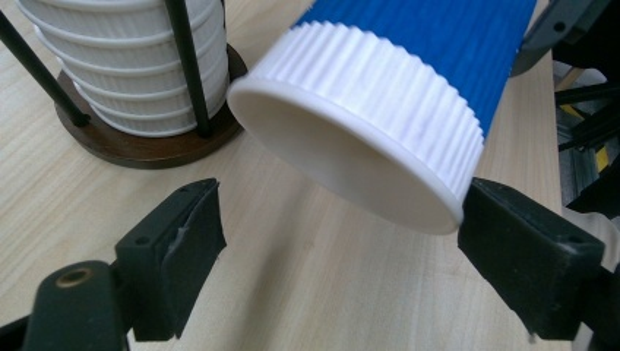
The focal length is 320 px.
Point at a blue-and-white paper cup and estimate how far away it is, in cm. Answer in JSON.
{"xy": [367, 98], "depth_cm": 6.5}
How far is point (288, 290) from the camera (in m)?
0.156
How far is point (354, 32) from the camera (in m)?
0.072
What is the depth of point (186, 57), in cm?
12.7
